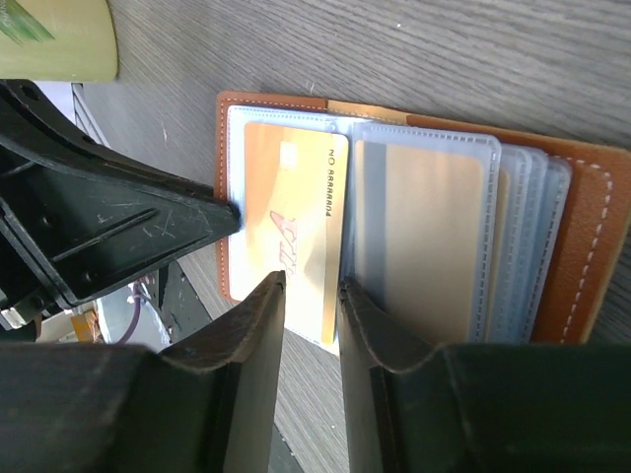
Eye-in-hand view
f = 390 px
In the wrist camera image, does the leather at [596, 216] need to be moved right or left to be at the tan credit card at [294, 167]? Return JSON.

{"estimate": "left"}

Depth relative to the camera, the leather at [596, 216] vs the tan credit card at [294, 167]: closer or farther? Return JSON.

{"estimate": "closer"}

